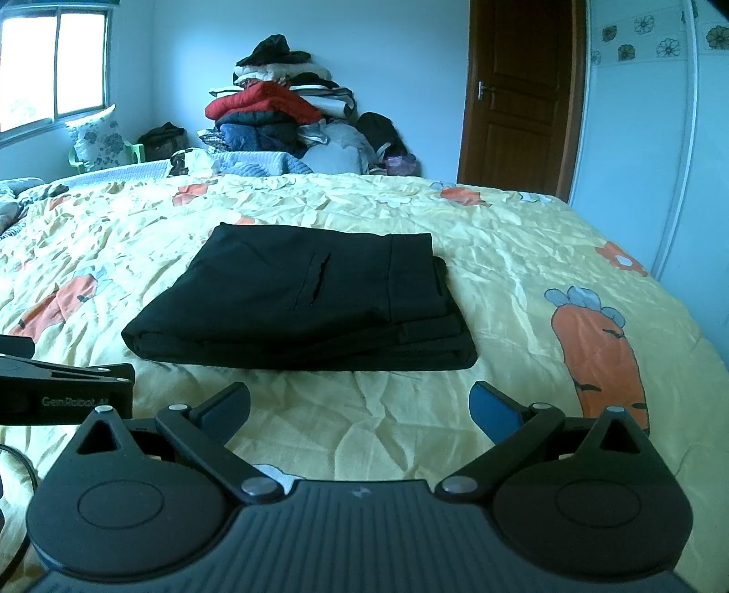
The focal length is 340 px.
The distance from the camera to the surface at (526,432) is 72 millimeters.
Between the pants @ (310,300) and the brown door @ (520,95), the distance is 2535 millimeters.
The depth at the pants @ (310,300) is 270 millimeters.
From the surface at (323,302) to the surface at (526,432) it is 211 millimeters.
The extra depth of the surface at (198,155) over the surface at (281,246) is 569 millimeters.
The distance between the lens and the brown door @ (520,95) is 1918 millimeters.
